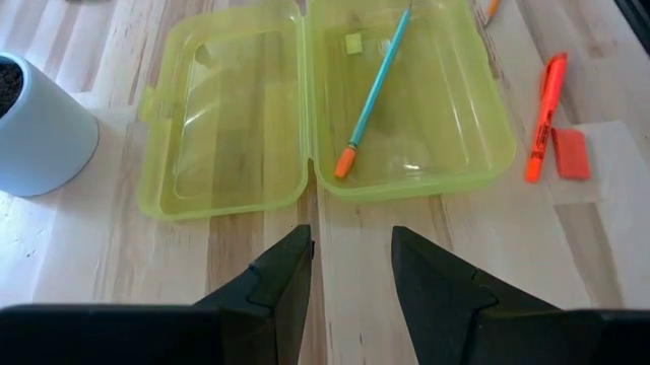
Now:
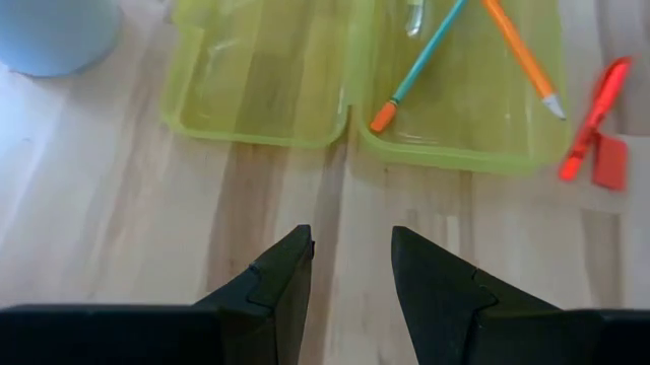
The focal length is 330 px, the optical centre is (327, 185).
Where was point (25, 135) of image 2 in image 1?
[26, 252]
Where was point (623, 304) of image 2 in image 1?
[621, 293]
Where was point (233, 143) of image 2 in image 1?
[211, 218]
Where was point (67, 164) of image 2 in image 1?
[65, 271]
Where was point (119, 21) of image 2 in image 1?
[96, 132]
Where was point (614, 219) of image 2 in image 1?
[591, 208]
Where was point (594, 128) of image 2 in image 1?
[547, 125]
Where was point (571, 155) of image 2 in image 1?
[531, 156]
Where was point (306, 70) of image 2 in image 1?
[267, 135]
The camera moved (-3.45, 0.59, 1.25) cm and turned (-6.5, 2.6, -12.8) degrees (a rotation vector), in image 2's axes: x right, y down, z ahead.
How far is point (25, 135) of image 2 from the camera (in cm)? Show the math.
Match in image 1: (26, 252)
Lens distortion: small
Without the rotation = (26, 252) rotated by (6.5, -2.6, 12.8) degrees = (-4, 144)
Disparity in x = -4 − 25 = -29 px
Pixels from centre = -4 − 327 = -331 px
Depth = (focal length × move right − pixels from centre × move ahead) ÷ disparity = (330 × (-3.45) − (-331) × 1.25) ÷ (-29) = (-1138.5 − (-413.75)) ÷ (-29) = -724.75 ÷ (-29) = 25.0 cm
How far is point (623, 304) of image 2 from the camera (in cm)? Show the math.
Match in image 1: (621, 293)
Lens distortion: small
Without the rotation = (621, 293) rotated by (6.5, -2.6, 12.8) degrees = (560, 306)
Disparity in x = 560 − 623 = -63 px
Pixels from centre = 560 − 327 = 233 px
Depth = (focal length × move right − pixels from centre × move ahead) ÷ disparity = (330 × (-3.45) − 233 × 1.25) ÷ (-63) = (-1138.5 − 291.25) ÷ (-63) = -1429.75 ÷ (-63) = 22.7 cm
